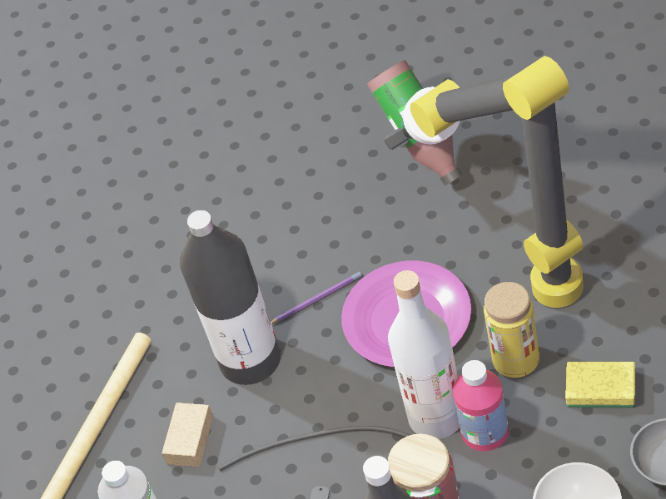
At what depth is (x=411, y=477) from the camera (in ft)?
6.693

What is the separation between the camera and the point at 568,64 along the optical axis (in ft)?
8.537

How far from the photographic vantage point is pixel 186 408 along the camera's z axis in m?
2.293

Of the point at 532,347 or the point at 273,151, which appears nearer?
the point at 532,347

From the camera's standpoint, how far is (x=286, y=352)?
235.9cm

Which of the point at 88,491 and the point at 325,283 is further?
the point at 325,283

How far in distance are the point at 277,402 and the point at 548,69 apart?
613mm

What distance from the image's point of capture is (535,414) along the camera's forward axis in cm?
223.0

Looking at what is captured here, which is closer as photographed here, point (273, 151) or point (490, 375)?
point (490, 375)

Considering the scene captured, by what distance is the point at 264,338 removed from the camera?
228.3cm

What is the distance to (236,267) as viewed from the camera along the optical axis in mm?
2159

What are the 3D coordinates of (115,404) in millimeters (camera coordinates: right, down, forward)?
(-300, 214, 2342)

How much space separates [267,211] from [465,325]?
38.2cm

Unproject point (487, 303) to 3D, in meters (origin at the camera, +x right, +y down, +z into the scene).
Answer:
(0.198, 0.070, 2.178)

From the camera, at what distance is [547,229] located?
7.266ft

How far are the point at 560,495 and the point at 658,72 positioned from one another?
740mm

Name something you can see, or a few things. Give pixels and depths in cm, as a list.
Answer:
- bottle (229, 302): 218.9 cm

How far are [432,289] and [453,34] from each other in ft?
1.651
